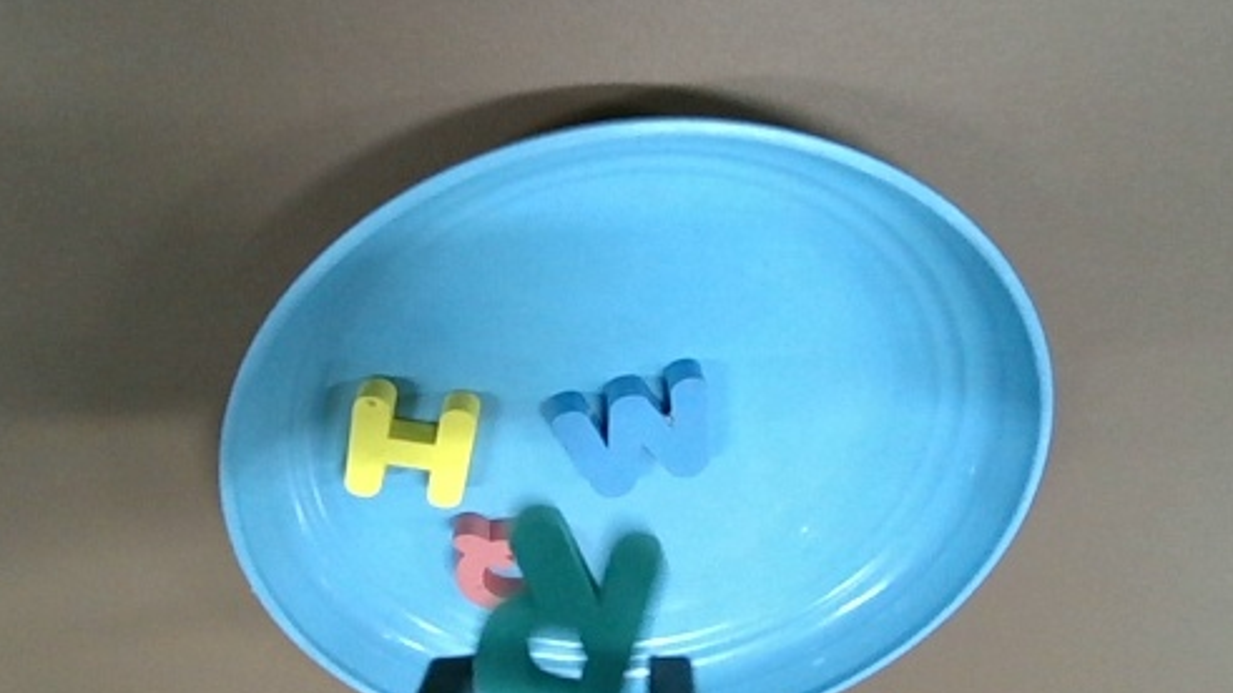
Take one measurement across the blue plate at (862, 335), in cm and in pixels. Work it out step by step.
Physical span ≈ 19.0 cm
Opposite edges: (221, 491), (1047, 373)
Apparent span = √((1047 − 221)² + (491 − 373)²) = 834 px
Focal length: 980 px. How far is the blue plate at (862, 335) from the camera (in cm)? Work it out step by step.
Distance = focal length × physical span ÷ apparent span = 980 × 19.0 ÷ 834 = 22.3 cm
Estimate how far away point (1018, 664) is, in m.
0.329
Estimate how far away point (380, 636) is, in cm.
26.2
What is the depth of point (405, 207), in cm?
17.9
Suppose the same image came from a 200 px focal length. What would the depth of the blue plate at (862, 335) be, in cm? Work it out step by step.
Distance = focal length × physical span ÷ apparent span = 200 × 19.0 ÷ 834 = 4.6 cm
